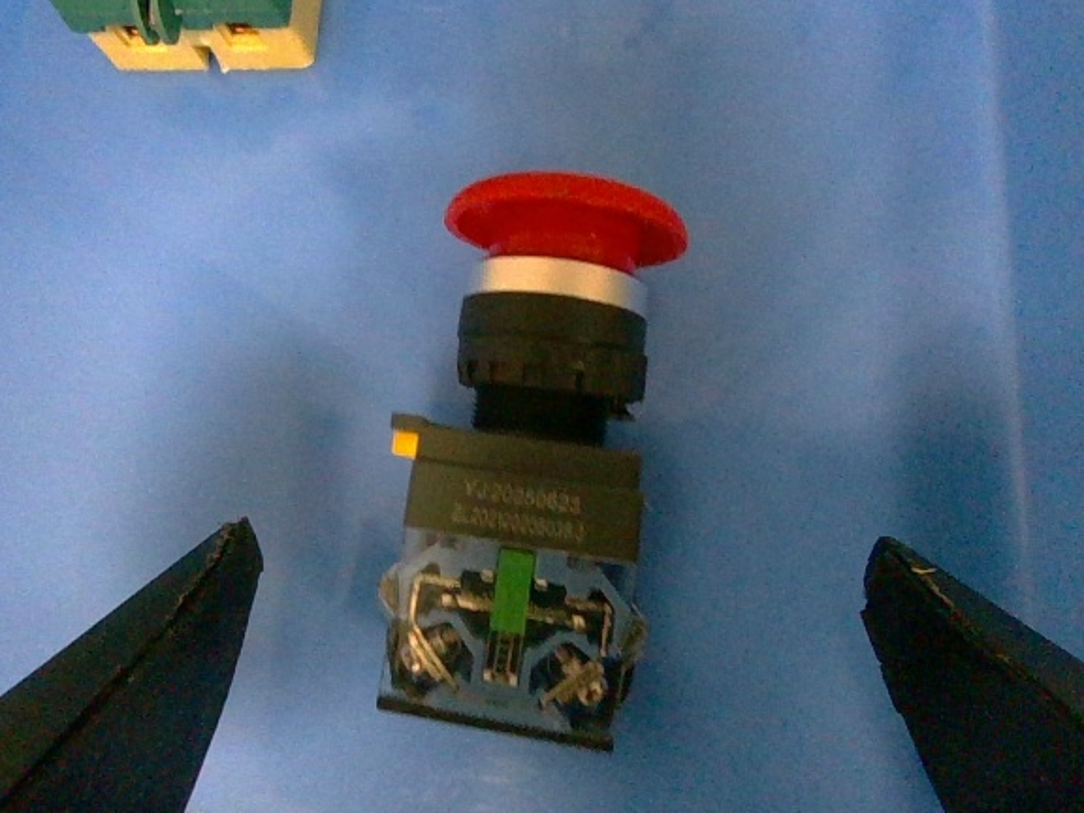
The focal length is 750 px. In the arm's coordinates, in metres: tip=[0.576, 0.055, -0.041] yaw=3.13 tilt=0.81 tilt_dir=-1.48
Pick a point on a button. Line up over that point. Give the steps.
Button: at (529, 477)
Spot straight below the gripper: (547, 531)
Error right in the picture: about -0.002 m
Error up in the picture: about 0.007 m
Picture right, in the arm's axes = (cos(yaw), sin(yaw)) = (cos(3.13), sin(3.13)) = (-1.000, 0.012)
Picture up, in the arm's axes = (-sin(yaw), cos(yaw)) = (-0.012, -1.000)
Move = error right * picture right + error up * picture up = -0.002 * (-1.000, 0.012) + 0.007 * (-0.012, -1.000) = (0.002, -0.007) m
Target = tip + move = (0.576, 0.055) + (0.002, -0.007) = (0.578, 0.048) m
Length of the move = sqrt(0.002^2 + (-0.007)^2) = 0.007 m
Lined up before moving (within 0.02 m)? 0.007 < 0.02, so yes
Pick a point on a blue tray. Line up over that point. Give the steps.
Blue tray: at (89, 343)
Spot straight below the gripper: (547, 531)
Error right in the picture: about -0.090 m
Error up in the picture: about 0.038 m
Picture right, in the arm's axes = (cos(yaw), sin(yaw)) = (cos(3.13), sin(3.13)) = (-1.000, 0.012)
Picture up, in the arm's axes = (-sin(yaw), cos(yaw)) = (-0.012, -1.000)
Move = error right * picture right + error up * picture up = -0.090 * (-1.000, 0.012) + 0.038 * (-0.012, -1.000) = (0.090, -0.039) m
Target = tip + move = (0.576, 0.055) + (0.090, -0.039) = (0.666, 0.016) m
Length of the move = sqrt(0.090^2 + (-0.039)^2) = 0.098 m
Lined up before moving (within 0.02 m)? 0.098 >= 0.02, so no
